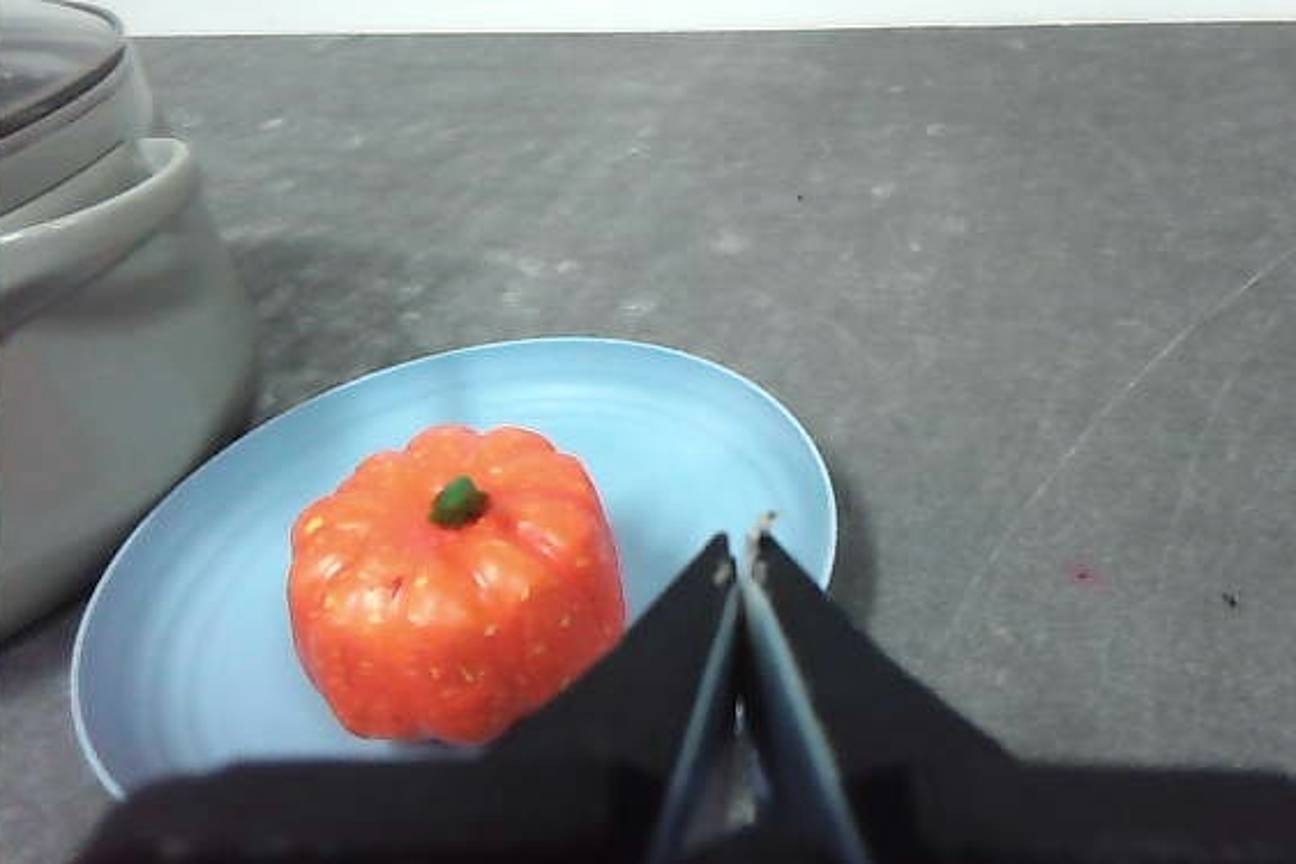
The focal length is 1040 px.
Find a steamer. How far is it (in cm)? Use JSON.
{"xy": [91, 365], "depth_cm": 28.0}
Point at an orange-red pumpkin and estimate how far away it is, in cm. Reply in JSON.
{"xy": [453, 581], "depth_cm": 23.0}
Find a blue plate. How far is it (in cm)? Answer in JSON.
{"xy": [658, 434], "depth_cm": 34.8}
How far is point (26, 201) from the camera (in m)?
0.263
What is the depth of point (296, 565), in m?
0.243
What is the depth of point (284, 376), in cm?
41.4
